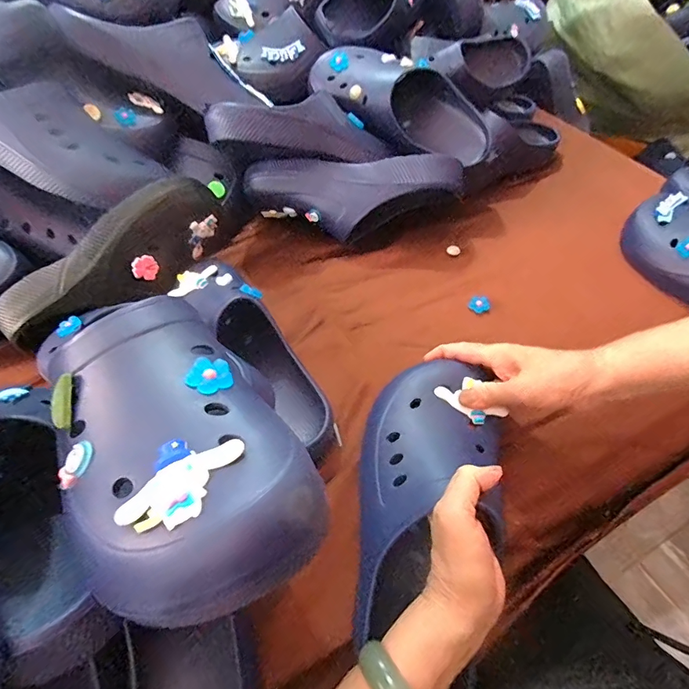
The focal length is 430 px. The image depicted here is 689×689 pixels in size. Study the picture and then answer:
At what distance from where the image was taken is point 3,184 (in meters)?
0.494

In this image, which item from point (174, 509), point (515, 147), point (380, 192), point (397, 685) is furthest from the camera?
point (515, 147)

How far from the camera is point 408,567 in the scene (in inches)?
14.26

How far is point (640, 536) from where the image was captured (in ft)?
3.104

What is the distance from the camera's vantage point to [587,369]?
33.5 centimetres

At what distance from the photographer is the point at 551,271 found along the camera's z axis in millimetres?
648

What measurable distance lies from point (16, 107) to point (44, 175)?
0.234ft

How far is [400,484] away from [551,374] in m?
0.150

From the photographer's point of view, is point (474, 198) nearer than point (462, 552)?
No

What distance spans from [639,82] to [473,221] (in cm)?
73.1

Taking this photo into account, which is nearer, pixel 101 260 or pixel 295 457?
pixel 295 457

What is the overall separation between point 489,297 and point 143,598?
480 millimetres

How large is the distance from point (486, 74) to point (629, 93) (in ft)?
1.886

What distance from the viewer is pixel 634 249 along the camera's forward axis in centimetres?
57.2

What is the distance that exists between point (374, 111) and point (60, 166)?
1.260 ft

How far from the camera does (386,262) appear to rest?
57.9cm

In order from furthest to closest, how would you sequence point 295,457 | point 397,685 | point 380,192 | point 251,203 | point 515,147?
point 515,147 → point 251,203 → point 380,192 → point 397,685 → point 295,457

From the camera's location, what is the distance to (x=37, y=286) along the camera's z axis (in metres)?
0.451

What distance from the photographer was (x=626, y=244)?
0.585m

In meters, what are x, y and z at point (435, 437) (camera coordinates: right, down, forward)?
(0.076, 0.078, 0.363)

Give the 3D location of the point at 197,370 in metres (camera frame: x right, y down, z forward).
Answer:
(-0.083, 0.015, 0.244)

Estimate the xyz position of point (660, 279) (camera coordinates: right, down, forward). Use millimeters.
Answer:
(400, -82, 549)

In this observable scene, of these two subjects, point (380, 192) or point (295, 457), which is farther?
point (380, 192)
